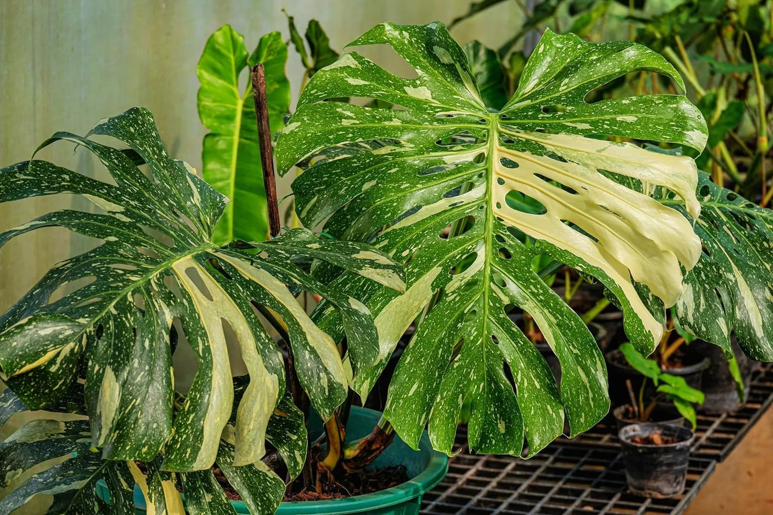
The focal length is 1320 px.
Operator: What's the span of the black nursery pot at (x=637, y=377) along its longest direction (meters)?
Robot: Roughly 0.16 metres
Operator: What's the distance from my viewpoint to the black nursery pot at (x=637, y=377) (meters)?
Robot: Roughly 2.14 metres
